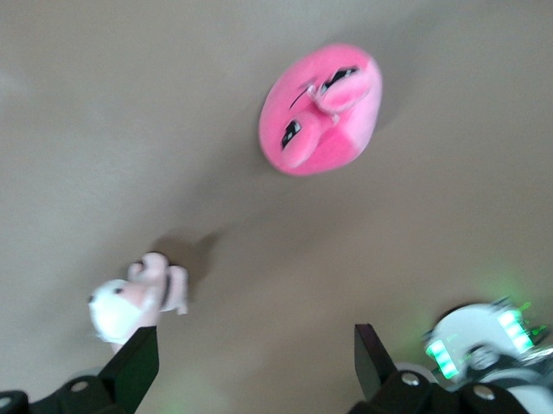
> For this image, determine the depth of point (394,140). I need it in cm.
54.1 centimeters
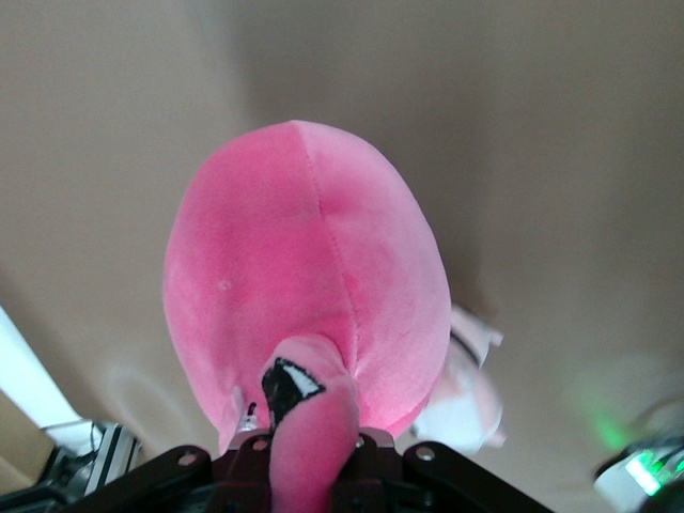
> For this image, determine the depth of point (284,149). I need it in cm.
16.6 centimeters
